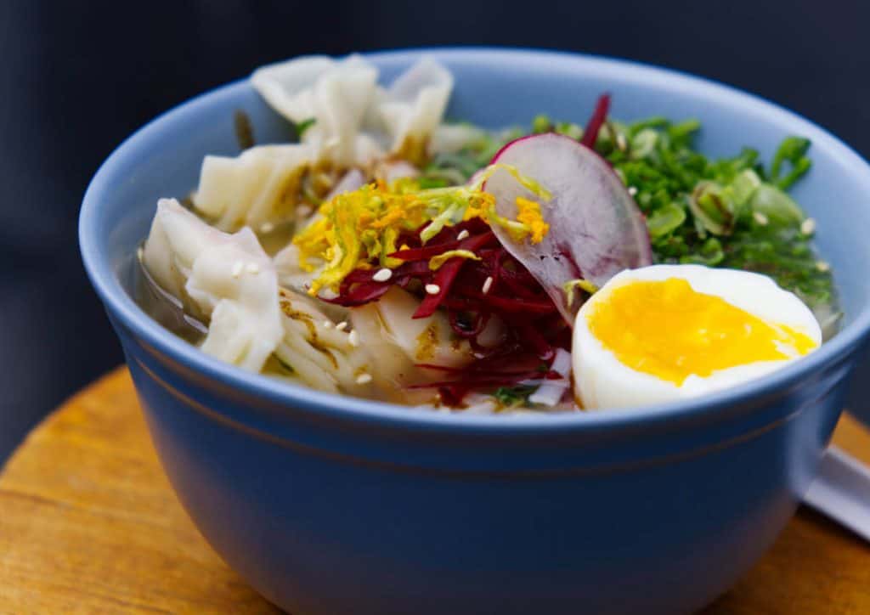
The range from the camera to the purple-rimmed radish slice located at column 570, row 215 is 13.8 in.
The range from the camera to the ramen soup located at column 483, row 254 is 13.2 in.
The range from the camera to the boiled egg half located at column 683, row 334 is 12.6 in.
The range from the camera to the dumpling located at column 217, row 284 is 12.8 in.
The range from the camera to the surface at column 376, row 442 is 10.9 in.
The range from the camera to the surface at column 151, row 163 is 14.3 in.
